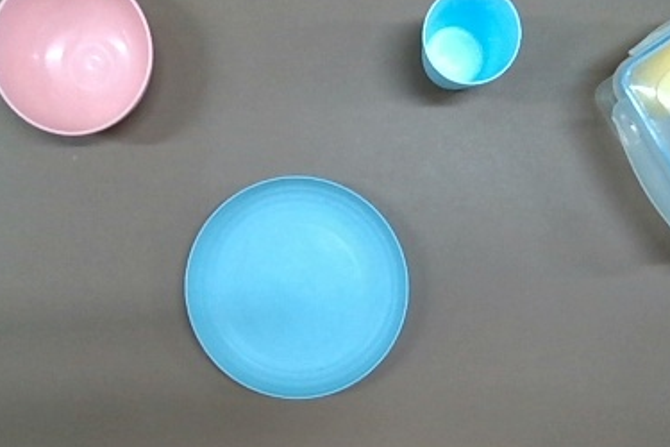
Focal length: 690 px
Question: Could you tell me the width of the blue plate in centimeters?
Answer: 20.1 cm

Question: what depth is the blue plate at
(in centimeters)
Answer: 63.6 cm

